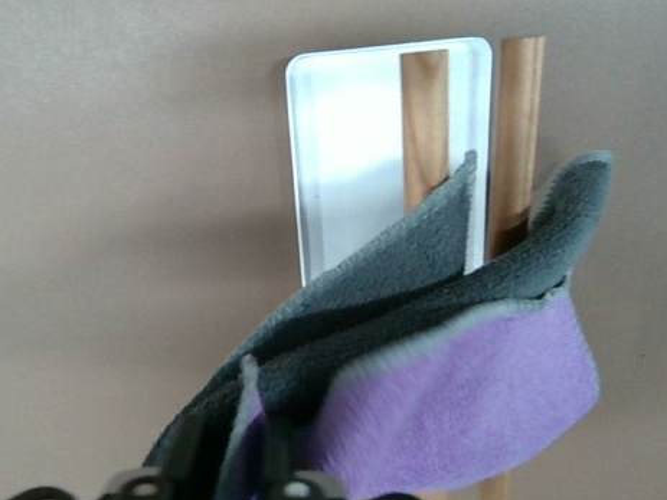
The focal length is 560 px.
Q1. How much approach distance remains between the fingertips and the rack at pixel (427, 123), in centimeters? Answer in JSON.
A1. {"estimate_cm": 2.2}

Q2. How far to the side of the end effector does the rack lie, in centimeters? Answer in JSON. Positive means right.
A2. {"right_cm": 6.0}

Q3. In the wrist-mounted camera's picture, how far above or below the tool's aim does the towel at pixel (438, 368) appear, in centimeters? Answer in JSON. Use signs: + is down.
A3. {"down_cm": -3.0}

Q4. In this wrist-cam shot, is the towel on the left or the right side of the fingers? Answer in JSON.
A4. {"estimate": "right"}

Q5. vertical distance from gripper axis to the rack (tool frame), in centimeters? Answer in JSON. Count down as positive.
A5. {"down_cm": -10.4}

